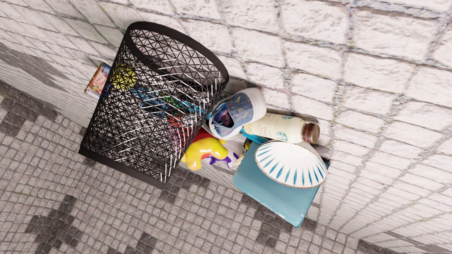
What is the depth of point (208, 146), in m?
1.059
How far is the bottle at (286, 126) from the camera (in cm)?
69.0
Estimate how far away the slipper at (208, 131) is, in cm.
86.5
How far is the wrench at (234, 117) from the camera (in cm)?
84.0
